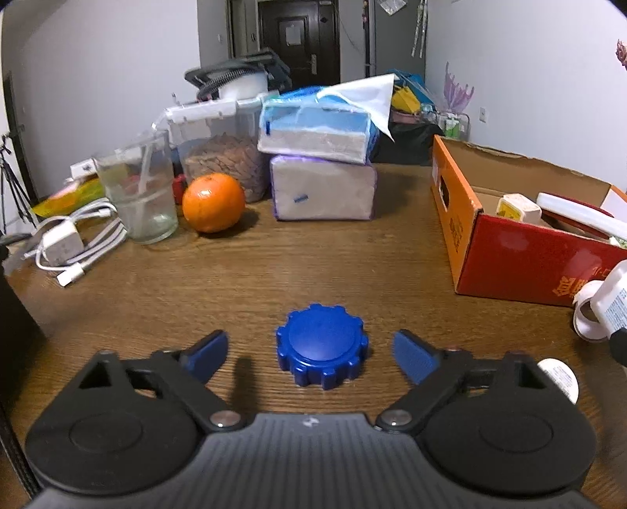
(1) Quick check: width of the blue cap (centimetres)? Roughly is fine.
Solution: My estimate is 5cm.
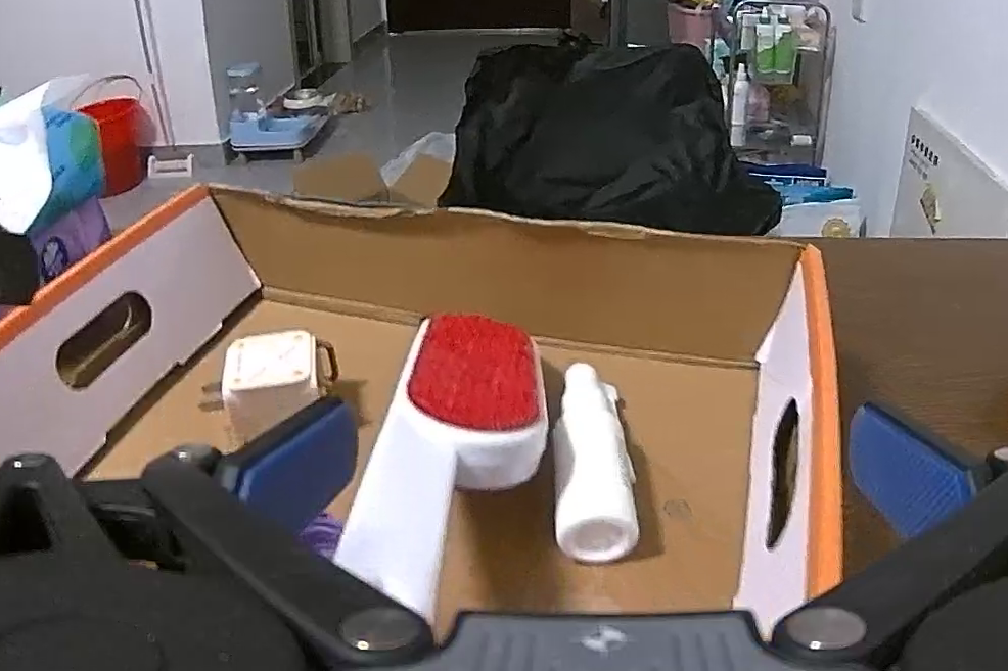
(2) Quick check: width of the small white bottle (centimetres)? Roughly is fine.
Solution: My estimate is 3cm.
